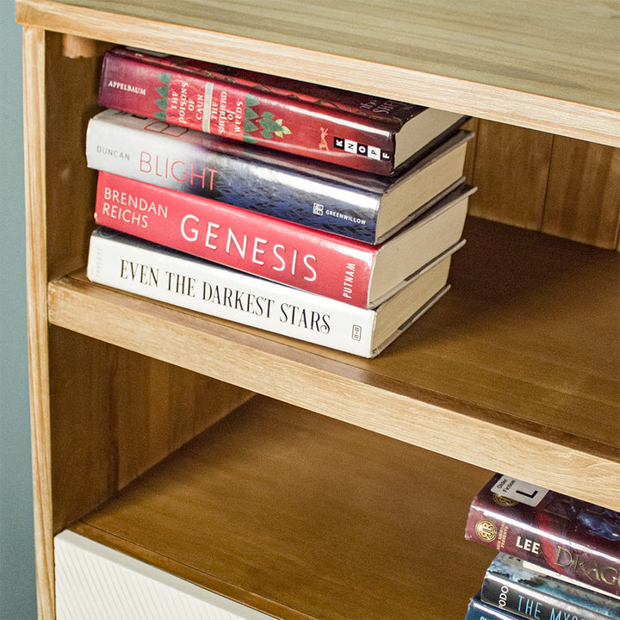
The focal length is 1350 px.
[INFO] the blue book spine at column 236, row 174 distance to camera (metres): 0.943
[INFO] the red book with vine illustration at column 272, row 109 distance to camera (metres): 0.920
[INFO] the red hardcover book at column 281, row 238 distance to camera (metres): 0.938
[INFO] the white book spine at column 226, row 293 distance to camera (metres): 0.970
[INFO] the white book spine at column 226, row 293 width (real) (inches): 1.3
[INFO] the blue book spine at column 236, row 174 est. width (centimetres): 4.1
